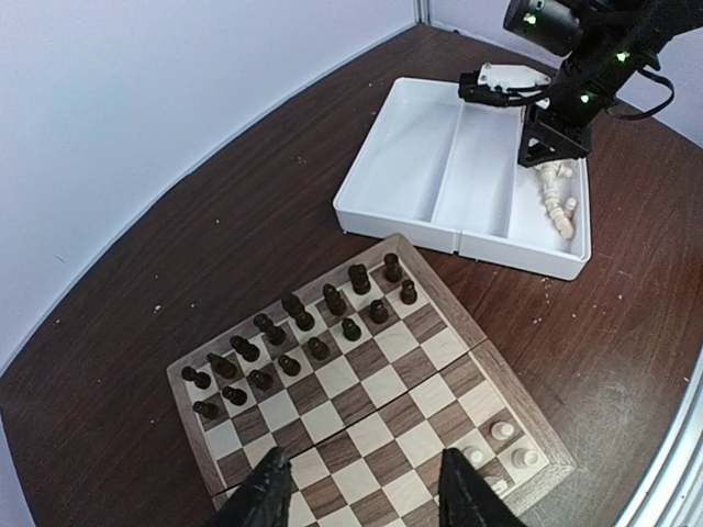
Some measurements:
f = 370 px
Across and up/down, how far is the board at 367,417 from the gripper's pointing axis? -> right: 2 mm, down: 143 mm
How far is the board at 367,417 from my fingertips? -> roughly 212 mm
